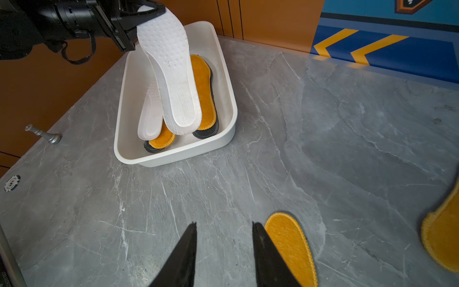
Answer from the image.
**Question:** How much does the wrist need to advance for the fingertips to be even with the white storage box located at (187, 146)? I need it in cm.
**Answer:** 18.4

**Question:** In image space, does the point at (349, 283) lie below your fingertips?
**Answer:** Yes

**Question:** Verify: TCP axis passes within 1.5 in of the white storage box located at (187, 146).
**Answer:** No

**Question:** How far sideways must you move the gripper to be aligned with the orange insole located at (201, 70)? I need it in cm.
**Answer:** 6.4 to the left

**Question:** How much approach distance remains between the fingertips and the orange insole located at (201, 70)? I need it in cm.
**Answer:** 38.8

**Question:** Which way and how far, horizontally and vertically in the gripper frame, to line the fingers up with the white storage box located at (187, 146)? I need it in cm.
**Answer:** 6.7 to the left, 4.7 down

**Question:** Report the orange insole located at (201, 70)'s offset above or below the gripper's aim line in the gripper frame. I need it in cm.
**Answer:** 5.3 up

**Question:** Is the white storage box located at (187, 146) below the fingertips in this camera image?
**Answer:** No

